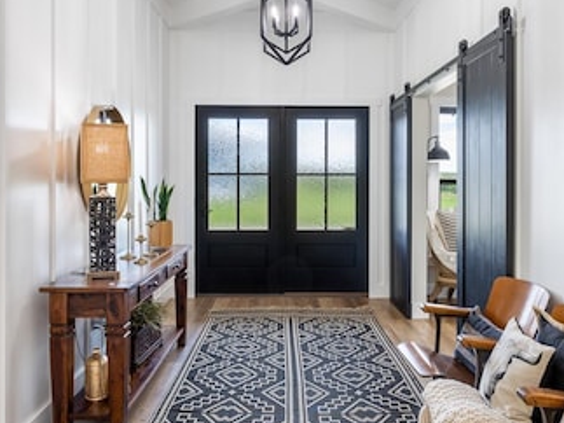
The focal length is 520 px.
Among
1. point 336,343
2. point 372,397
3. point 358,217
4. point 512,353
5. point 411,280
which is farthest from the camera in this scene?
point 358,217

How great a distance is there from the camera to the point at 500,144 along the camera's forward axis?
2.72 metres

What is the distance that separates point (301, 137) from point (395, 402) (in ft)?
10.8

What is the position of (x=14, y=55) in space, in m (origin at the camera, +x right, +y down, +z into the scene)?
(-1.18, -0.69, 2.29)

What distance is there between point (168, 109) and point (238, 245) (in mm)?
1642

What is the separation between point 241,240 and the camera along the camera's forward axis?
18.7 feet

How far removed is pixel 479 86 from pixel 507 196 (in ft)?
2.47

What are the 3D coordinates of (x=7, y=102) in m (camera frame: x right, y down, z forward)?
(-1.18, -0.47, 2.23)

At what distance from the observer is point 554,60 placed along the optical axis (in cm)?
224

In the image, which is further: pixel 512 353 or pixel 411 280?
pixel 411 280

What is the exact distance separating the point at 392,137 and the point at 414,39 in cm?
111

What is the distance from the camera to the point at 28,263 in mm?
2464

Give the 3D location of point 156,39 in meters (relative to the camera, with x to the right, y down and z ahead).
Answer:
(-1.20, -1.64, 4.92)

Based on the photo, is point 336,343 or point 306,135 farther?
point 306,135

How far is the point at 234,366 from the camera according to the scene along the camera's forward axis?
11.8 ft

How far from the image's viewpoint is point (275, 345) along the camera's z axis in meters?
4.03

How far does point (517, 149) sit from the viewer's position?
2.61 metres

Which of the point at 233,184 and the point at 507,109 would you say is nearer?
the point at 507,109

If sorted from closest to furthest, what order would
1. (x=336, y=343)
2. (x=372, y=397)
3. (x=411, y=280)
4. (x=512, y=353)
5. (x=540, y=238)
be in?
(x=512, y=353)
(x=540, y=238)
(x=372, y=397)
(x=336, y=343)
(x=411, y=280)

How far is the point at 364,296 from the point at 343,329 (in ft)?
4.46

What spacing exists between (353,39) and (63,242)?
154 inches

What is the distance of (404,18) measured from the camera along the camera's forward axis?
16.4 feet

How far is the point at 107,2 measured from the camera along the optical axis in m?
3.50
